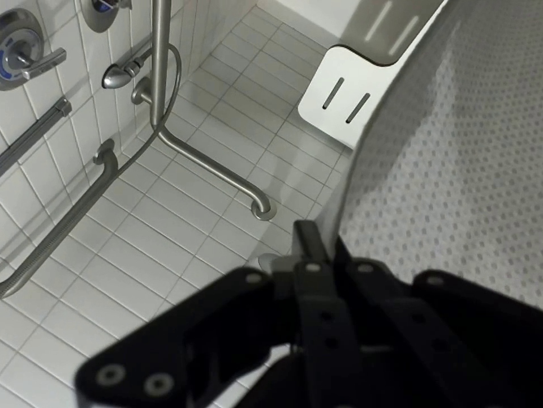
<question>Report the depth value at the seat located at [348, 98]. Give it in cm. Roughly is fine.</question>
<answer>It's roughly 131 cm from the lens.</answer>
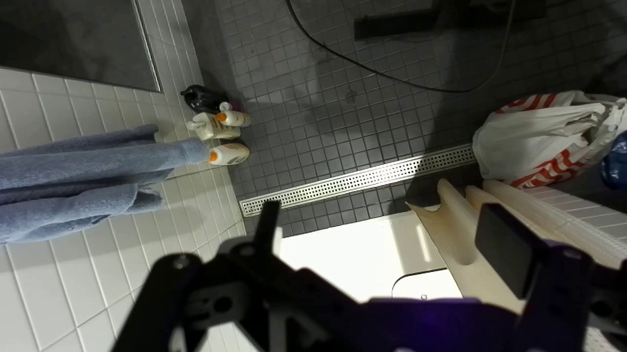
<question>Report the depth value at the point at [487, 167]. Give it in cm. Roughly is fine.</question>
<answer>It's roughly 121 cm from the lens.</answer>
